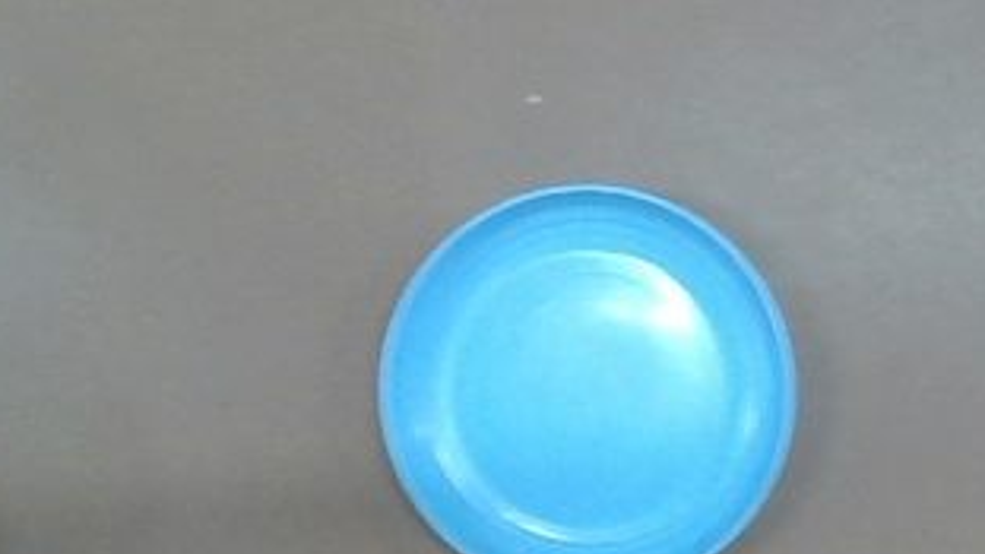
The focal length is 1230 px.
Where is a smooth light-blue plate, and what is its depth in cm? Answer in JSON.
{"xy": [587, 365], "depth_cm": 59.9}
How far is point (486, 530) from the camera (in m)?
0.604
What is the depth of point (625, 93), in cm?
59.2
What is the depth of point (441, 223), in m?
0.600
